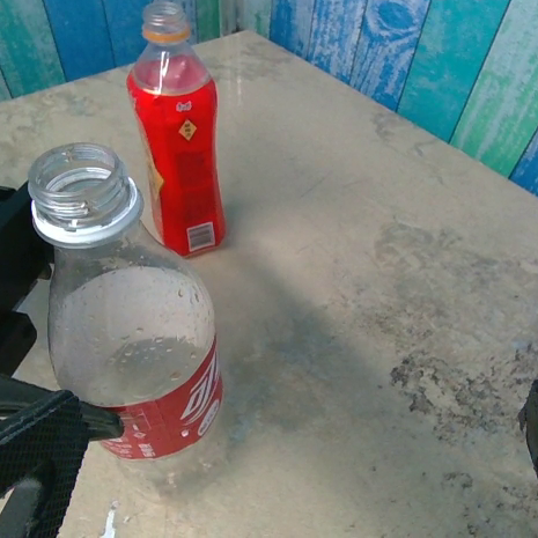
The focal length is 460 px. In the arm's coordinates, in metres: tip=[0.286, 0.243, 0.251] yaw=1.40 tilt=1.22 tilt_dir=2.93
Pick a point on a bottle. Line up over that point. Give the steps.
Bottle: pixel (171, 86)
Where the gripper would land: below the image
Error right in the image ~ -0.084 m
Error up in the image ~ 0.258 m
Image right, in the arm's axes = (cos(yaw), sin(yaw)) = (cos(1.40), sin(1.40)) = (0.170, 0.985)
Image up, in the arm's axes = (-sin(yaw), cos(yaw)) = (-0.985, 0.170)
Move = error right * image right + error up * image up = -0.084 * (0.170, 0.985) + 0.258 * (-0.985, 0.170) = (-0.268, -0.039) m
New position = tip + move = (0.286, 0.243) + (-0.268, -0.039) = (0.018, 0.204) m
Length of the move = sqrt((-0.268)**2 + (-0.039)**2) = 0.271 m
Lined up before the move (within 0.02 m)? 0.271 >= 0.02, so no
